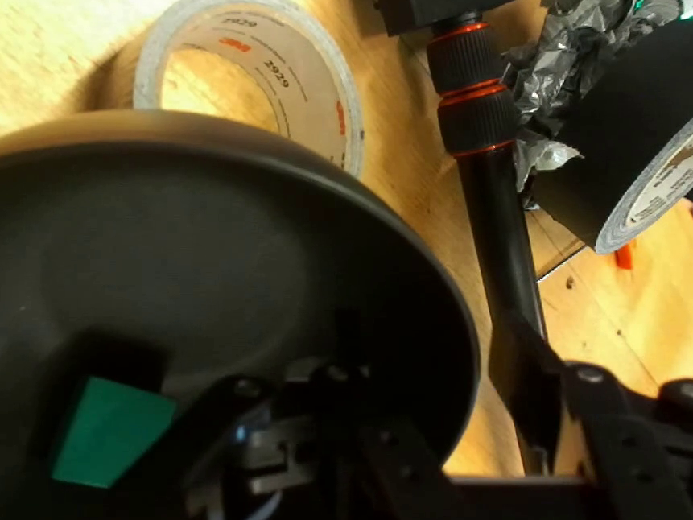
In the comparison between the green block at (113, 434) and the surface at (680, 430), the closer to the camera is the surface at (680, 430).
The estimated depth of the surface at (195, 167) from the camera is 17 cm.
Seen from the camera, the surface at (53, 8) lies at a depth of 21 cm.
